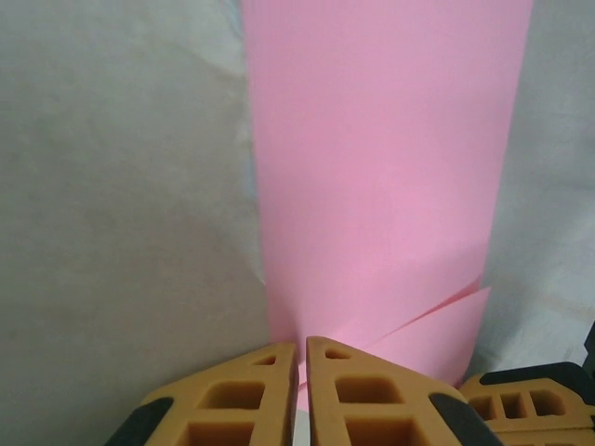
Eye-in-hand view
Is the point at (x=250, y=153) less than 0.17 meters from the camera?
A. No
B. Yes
B
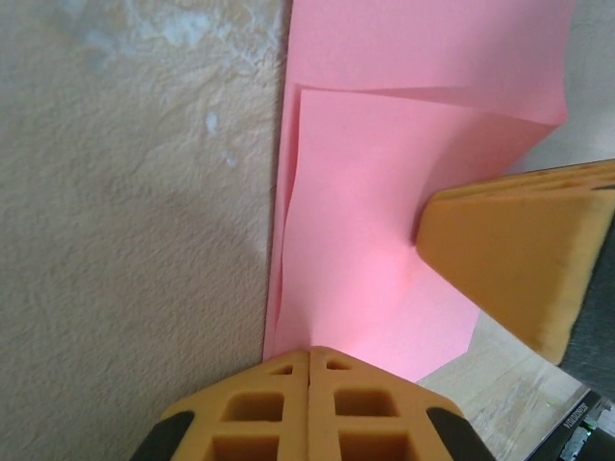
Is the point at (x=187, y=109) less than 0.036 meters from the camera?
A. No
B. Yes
A
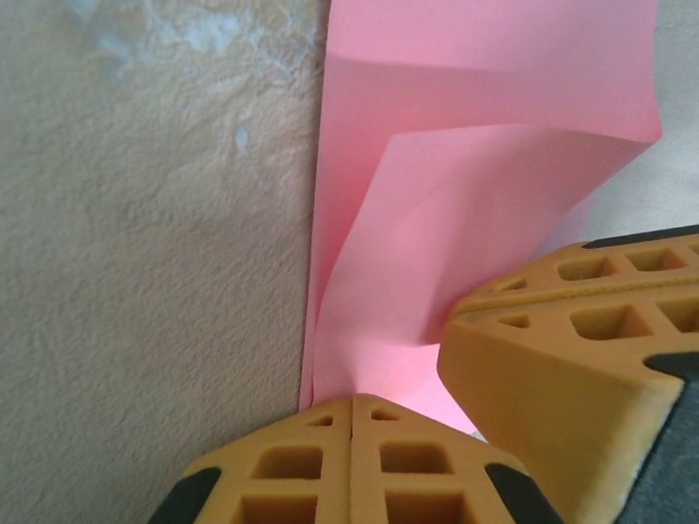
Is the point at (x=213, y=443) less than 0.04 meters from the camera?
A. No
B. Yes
A
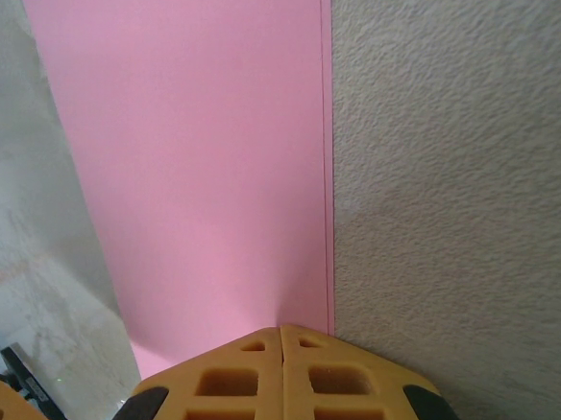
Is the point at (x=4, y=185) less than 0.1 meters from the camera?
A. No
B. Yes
A
